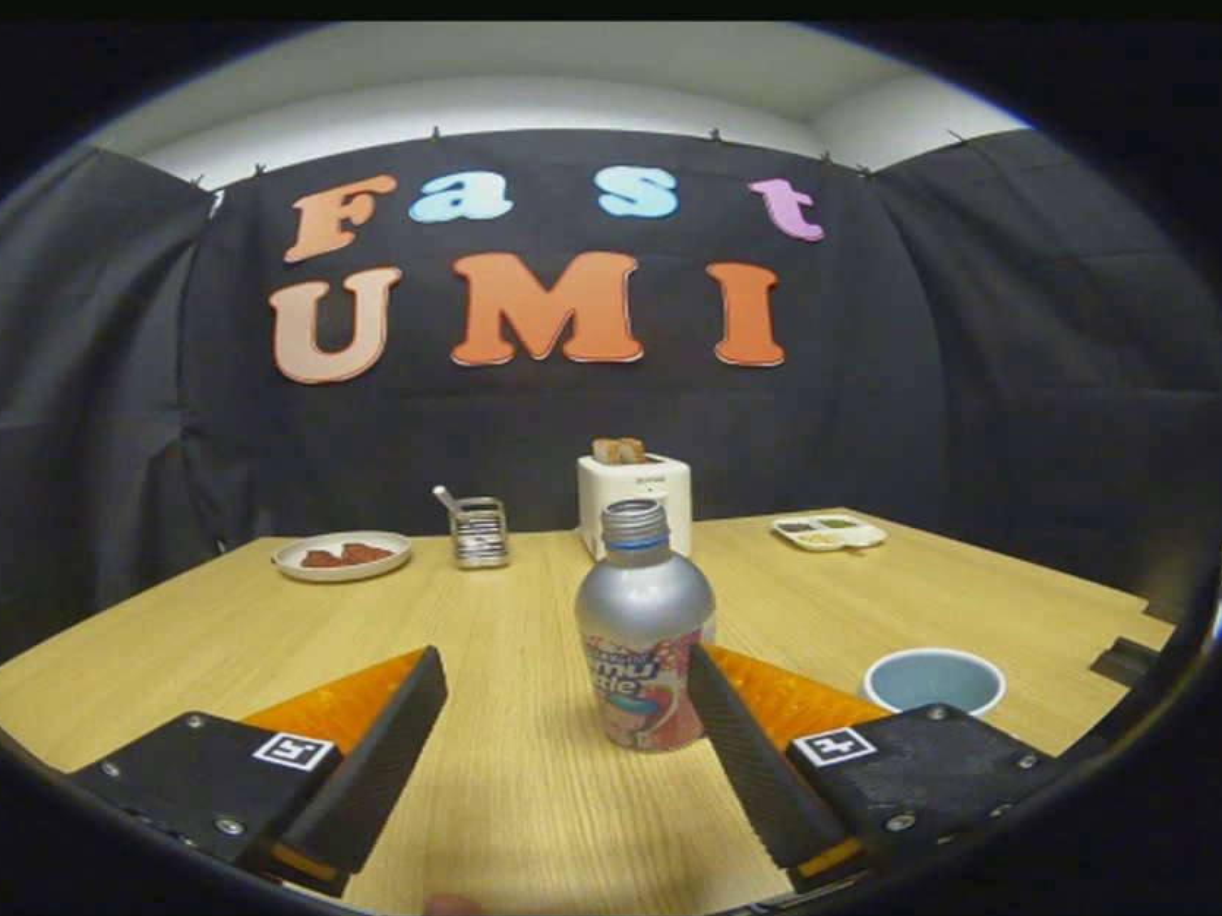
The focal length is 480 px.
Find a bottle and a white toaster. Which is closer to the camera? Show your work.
Bottle: pixel (643, 631), depth ≈ 20.5 cm
White toaster: pixel (630, 483), depth ≈ 57.3 cm
Depths: 20.5 < 57.3
Answer: bottle
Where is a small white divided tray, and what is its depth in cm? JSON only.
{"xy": [829, 531], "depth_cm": 64.4}
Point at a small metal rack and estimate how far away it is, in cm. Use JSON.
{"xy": [479, 531], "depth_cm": 63.4}
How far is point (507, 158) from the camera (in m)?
0.751
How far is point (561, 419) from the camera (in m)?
0.827
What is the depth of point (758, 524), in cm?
78.9
